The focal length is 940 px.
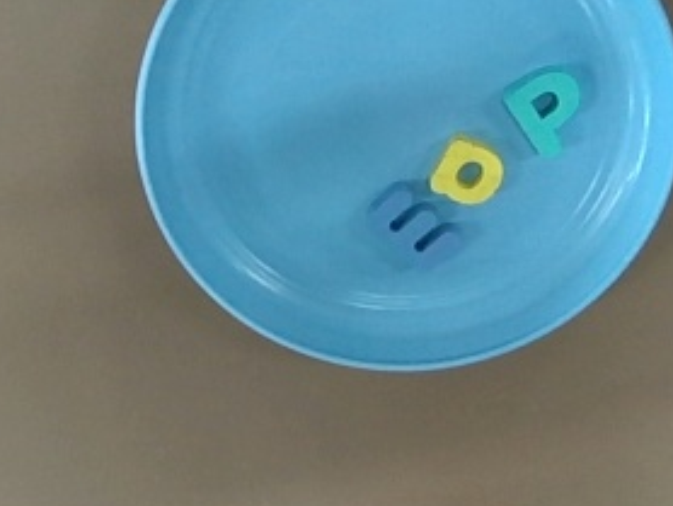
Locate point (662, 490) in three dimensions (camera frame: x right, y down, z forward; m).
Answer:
(0.154, 0.112, 0.447)

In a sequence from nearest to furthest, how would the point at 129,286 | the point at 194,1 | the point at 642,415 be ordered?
the point at 194,1
the point at 129,286
the point at 642,415

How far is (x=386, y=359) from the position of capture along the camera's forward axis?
38.3cm

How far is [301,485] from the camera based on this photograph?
17.66 inches

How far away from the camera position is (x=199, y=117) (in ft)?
1.143

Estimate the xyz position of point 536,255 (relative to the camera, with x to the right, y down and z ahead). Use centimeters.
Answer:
(7.9, 0.1, 37.4)

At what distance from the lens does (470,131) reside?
0.357 metres

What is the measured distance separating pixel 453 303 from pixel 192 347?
116 mm

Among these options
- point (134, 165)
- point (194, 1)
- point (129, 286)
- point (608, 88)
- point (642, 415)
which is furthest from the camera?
point (642, 415)

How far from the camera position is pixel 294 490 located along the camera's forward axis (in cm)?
45.0

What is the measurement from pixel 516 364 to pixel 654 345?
0.195 feet

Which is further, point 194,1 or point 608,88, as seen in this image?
point 608,88

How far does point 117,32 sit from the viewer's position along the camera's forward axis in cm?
34.5

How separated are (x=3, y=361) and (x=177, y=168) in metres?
0.138

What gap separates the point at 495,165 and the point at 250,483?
0.650 ft

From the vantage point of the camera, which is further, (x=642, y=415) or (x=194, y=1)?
(x=642, y=415)

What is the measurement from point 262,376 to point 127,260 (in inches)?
3.16

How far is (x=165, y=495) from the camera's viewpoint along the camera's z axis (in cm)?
45.3

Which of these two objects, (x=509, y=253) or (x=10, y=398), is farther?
(x=10, y=398)

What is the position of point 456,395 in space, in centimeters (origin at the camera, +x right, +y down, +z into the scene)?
(5.3, 6.4, 42.3)

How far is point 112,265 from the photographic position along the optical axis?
39.3 cm

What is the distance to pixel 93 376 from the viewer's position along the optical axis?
42.1 cm

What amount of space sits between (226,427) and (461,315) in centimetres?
12.5
